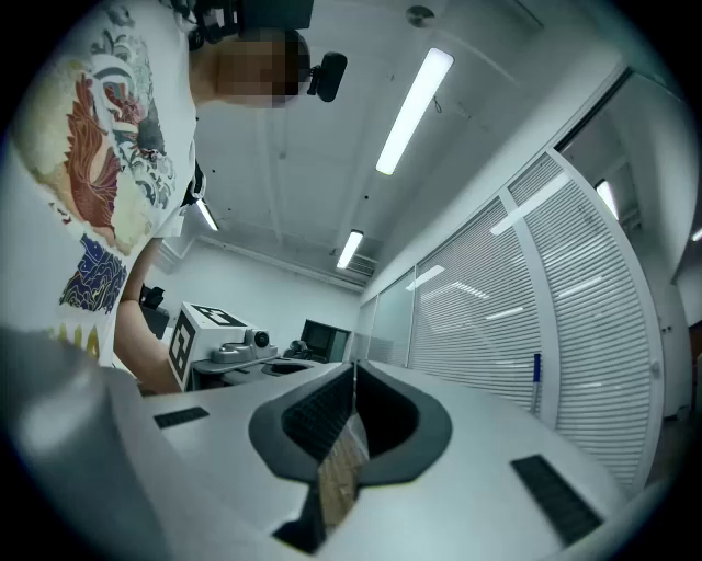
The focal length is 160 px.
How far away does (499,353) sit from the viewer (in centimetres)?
72.3

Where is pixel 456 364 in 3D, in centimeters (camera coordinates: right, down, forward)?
(73.1, 58.9, 100.7)

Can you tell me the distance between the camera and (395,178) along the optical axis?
91.66 inches

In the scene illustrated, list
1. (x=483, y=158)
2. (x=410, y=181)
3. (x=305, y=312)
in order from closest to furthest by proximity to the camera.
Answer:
(x=483, y=158)
(x=410, y=181)
(x=305, y=312)

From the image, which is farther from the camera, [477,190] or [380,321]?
[380,321]

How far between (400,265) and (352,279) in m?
1.968

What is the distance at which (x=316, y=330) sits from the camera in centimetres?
429.2

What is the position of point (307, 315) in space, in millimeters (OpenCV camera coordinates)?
(-1238, 871, 4248)

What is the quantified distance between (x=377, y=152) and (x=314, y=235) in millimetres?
2219

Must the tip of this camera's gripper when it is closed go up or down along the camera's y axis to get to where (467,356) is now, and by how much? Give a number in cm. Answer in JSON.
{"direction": "down", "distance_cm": 45.2}

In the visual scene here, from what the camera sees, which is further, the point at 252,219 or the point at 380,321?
the point at 252,219

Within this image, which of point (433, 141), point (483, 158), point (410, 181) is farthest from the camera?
point (410, 181)

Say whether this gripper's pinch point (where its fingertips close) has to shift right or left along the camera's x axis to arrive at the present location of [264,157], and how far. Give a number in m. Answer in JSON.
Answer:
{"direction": "left", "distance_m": 1.385}

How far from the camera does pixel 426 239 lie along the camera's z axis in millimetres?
2106

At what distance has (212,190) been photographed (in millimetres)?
2771

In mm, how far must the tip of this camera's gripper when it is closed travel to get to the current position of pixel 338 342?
4608

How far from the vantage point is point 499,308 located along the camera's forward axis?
0.827 metres

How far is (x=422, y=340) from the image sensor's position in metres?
1.515

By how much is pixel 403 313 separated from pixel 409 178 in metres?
2.069

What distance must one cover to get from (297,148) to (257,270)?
3.294m

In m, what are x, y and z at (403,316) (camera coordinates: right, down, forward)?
(0.633, 0.444, 2.094)

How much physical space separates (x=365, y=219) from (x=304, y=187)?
1299 mm

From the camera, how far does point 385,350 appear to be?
2205mm

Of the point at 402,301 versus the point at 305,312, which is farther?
the point at 305,312

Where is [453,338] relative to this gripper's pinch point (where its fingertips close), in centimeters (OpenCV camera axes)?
(77.6, 38.3, 103.9)

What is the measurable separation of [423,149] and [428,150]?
64 mm

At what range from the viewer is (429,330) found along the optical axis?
4.833ft
